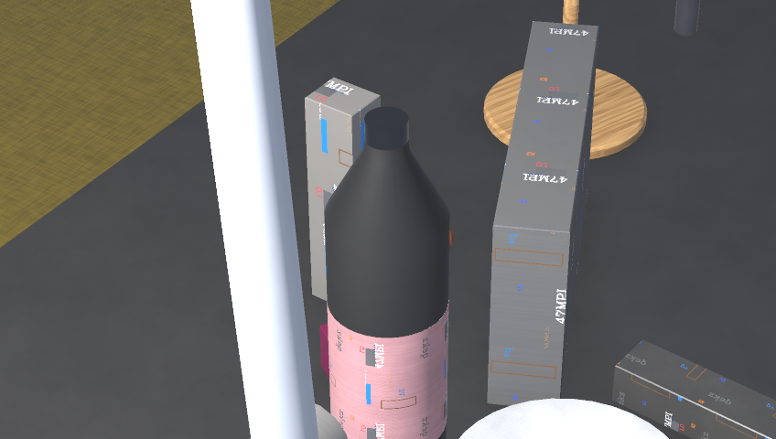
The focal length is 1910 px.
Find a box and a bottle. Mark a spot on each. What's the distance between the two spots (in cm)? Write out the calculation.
Box: at (542, 215), depth ~ 142.3 cm
Bottle: at (388, 290), depth ~ 131.8 cm
Gap across the image ~ 12.6 cm
Depth gap = 142.3 - 131.8 = 10.5 cm
Straight-line distance = sqrt(gap across the image**2 + depth gap**2) = sqrt(12.6**2 + 10.5**2) = 16.4 cm
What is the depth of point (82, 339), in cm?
158.5
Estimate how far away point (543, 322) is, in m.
1.46
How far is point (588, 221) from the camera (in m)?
1.71
